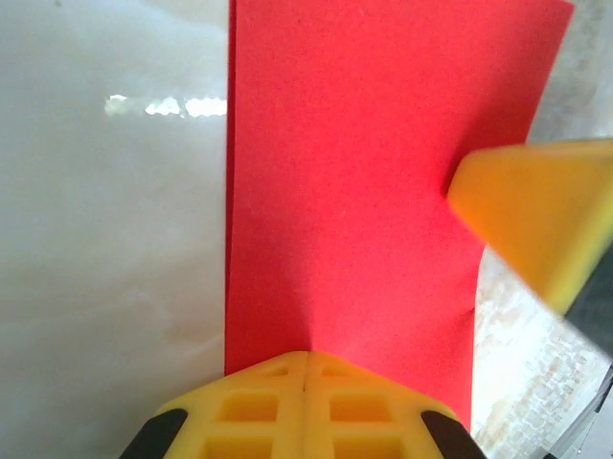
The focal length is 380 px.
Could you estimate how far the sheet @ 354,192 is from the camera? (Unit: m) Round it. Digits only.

0.07

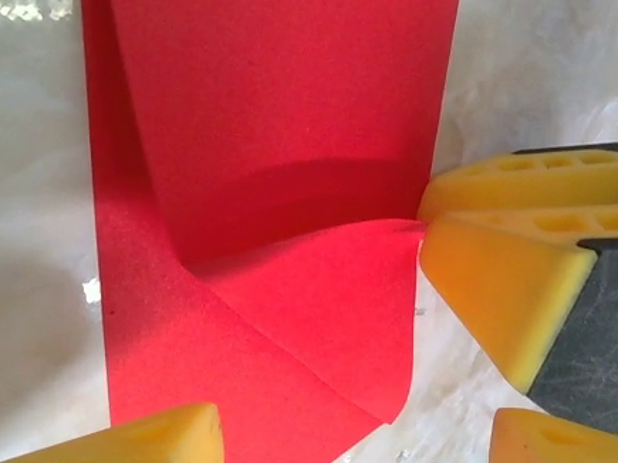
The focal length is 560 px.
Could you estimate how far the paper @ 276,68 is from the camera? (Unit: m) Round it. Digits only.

0.11

